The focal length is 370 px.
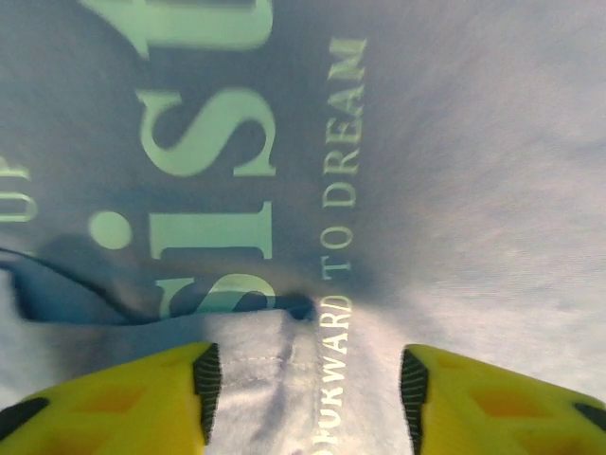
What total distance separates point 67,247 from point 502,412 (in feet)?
0.352

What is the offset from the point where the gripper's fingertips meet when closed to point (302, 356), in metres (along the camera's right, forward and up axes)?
(-0.001, 0.023, -0.007)

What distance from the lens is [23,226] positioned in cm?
9.4

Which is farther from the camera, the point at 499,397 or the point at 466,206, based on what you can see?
the point at 466,206

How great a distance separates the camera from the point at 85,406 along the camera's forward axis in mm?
62

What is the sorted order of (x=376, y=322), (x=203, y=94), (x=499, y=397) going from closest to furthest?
(x=499, y=397), (x=203, y=94), (x=376, y=322)

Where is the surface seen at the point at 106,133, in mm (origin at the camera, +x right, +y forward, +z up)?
(-48, 90, 23)

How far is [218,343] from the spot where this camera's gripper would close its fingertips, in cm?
3.2

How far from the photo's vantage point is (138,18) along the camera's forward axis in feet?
0.277

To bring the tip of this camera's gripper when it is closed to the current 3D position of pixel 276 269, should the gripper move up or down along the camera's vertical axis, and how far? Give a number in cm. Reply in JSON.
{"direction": "up", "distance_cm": 2.2}

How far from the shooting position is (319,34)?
0.091 meters

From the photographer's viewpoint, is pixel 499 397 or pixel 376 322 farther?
pixel 376 322

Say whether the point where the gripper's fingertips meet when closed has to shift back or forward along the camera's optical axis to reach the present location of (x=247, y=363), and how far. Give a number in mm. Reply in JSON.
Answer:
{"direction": "forward", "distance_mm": 21}

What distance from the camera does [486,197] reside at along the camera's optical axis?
109 mm

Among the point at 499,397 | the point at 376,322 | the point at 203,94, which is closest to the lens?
the point at 499,397

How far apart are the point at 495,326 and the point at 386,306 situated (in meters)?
0.041

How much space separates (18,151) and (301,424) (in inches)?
4.51

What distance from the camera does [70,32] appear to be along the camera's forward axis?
0.083m

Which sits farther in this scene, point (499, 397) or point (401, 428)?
point (401, 428)

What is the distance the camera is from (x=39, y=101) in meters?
0.086

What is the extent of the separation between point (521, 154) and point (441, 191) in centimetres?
2.6

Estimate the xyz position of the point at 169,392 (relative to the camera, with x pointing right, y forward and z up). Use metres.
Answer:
(-0.024, 0.065, -0.030)

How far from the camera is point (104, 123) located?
0.089m

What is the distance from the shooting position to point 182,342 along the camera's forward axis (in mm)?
109

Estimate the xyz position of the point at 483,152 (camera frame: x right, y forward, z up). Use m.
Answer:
(0.052, 0.105, 0.021)
